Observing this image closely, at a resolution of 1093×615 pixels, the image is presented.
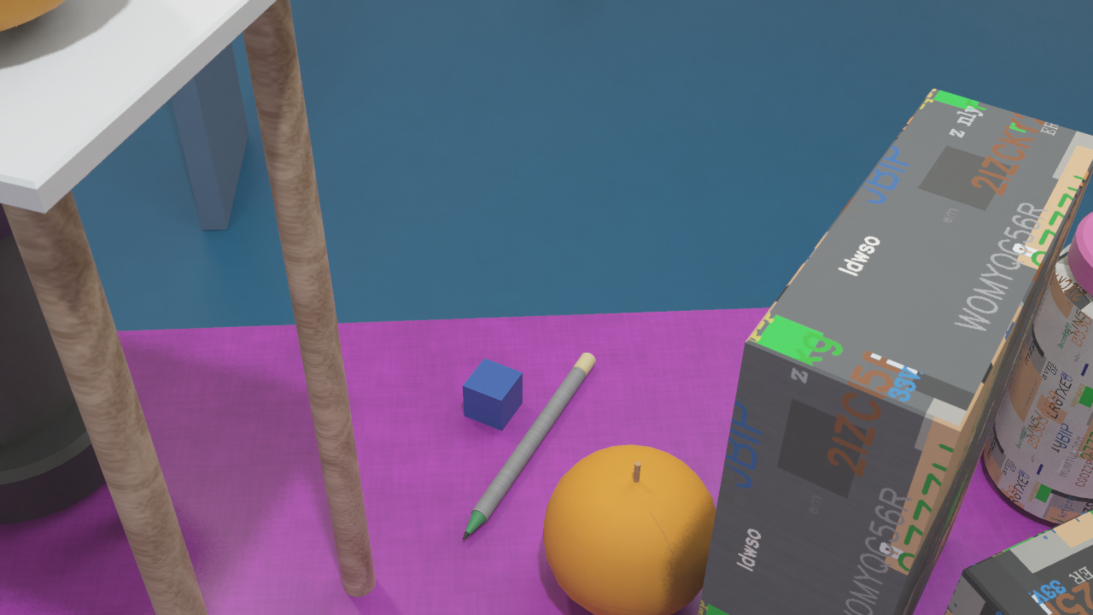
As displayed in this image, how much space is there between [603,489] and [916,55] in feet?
6.204

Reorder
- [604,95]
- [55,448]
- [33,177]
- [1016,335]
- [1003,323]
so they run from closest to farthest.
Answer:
[33,177] → [1003,323] → [1016,335] → [55,448] → [604,95]

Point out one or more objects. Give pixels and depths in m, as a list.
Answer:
- pen (529, 443): 0.563 m

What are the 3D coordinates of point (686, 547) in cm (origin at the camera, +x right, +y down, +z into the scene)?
(5.5, 9.5, 46.1)

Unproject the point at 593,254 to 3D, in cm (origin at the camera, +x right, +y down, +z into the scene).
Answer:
(6.8, -7.7, 171.1)

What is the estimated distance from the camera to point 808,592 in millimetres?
362

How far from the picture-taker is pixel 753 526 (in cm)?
35.8

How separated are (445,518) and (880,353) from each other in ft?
0.915

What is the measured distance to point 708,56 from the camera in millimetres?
2142

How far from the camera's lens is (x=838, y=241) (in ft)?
1.139

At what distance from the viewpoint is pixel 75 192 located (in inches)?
71.29

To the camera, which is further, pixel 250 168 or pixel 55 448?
pixel 250 168

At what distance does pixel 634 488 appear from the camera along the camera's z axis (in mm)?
466

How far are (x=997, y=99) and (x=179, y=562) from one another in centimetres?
197.6

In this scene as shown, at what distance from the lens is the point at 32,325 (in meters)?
0.503

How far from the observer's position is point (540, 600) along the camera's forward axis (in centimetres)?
50.7

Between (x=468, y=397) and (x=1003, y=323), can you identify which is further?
(x=468, y=397)

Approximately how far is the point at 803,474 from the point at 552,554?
16.9cm
